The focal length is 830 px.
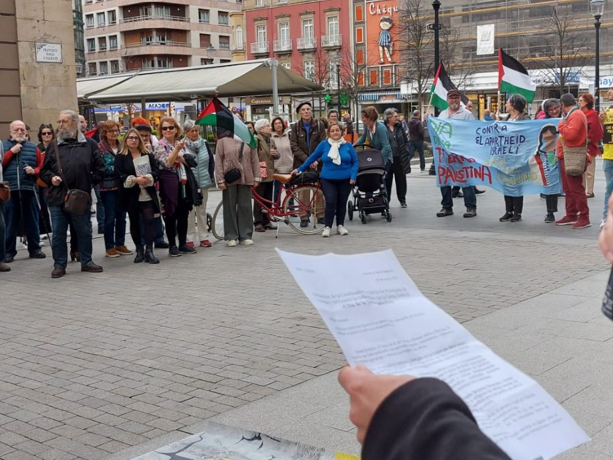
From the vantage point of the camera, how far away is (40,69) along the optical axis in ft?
51.3

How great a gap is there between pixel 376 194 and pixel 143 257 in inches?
176

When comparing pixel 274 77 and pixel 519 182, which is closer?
pixel 519 182

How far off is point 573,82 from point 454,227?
115ft

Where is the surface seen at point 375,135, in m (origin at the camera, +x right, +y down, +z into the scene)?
(1.22, -1.68, 14.56)

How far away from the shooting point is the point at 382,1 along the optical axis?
68.1 meters

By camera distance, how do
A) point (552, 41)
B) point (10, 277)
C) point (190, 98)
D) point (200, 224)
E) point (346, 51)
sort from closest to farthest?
point (10, 277)
point (200, 224)
point (190, 98)
point (552, 41)
point (346, 51)

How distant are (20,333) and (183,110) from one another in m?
30.3

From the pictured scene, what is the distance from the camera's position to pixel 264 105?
71068 mm

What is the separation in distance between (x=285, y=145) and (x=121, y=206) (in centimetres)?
340

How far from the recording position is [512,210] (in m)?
13.5

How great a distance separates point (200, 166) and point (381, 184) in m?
3.26

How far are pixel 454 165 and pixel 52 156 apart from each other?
267 inches

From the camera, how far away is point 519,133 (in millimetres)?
13399

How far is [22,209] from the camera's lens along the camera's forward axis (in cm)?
1188

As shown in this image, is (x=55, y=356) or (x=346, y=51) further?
(x=346, y=51)

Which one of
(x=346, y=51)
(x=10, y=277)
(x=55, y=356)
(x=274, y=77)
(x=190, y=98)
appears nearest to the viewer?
(x=55, y=356)

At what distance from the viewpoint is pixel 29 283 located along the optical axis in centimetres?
995

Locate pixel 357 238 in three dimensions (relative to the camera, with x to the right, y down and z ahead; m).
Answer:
(0.77, 0.12, 12.40)

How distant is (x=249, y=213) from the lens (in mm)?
12496

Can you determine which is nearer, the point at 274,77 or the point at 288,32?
the point at 274,77

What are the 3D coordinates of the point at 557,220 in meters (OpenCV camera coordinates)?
(3.96, -0.16, 12.98)

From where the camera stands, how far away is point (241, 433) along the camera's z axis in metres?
4.59
